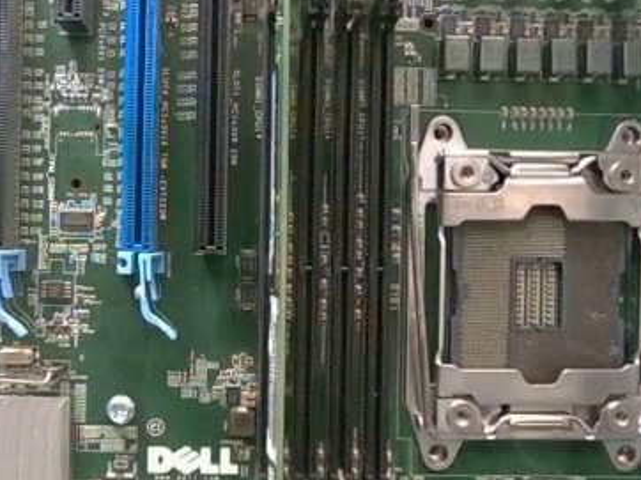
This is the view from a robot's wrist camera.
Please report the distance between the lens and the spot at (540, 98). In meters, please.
Roughly 0.22 meters
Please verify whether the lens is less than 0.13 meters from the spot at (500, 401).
No
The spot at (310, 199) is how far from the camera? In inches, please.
Roughly 8 inches
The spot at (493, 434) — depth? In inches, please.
Roughly 8 inches
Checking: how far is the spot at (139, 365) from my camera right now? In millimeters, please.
Roughly 199 millimeters
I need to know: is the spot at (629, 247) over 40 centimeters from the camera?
No
